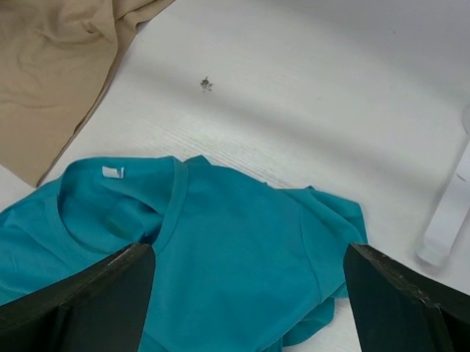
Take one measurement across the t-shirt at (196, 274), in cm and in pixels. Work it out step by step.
True size ~ 37.1 cm
Edges: (7, 208), (330, 321)
Apparent size = sqrt((330 - 7)**2 + (321 - 208)**2) = 342 px
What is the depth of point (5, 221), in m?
0.43
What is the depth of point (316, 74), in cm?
48.2
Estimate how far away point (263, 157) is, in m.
0.46
